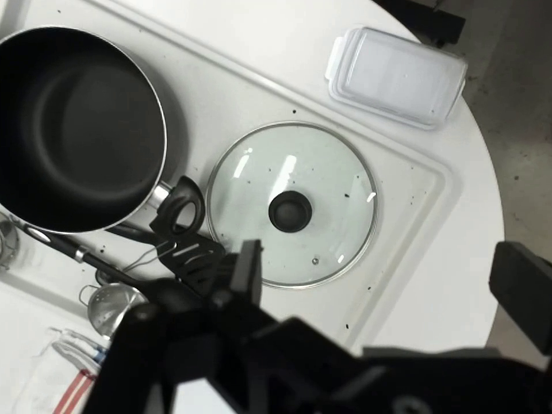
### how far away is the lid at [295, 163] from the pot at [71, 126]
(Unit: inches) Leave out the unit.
13.0

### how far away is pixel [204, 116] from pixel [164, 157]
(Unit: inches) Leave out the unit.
4.6

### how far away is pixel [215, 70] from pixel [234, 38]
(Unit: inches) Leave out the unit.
2.0

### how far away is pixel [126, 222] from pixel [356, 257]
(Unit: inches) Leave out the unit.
13.6

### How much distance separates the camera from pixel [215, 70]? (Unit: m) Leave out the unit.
0.586

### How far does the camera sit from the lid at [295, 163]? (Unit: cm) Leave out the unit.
60.0

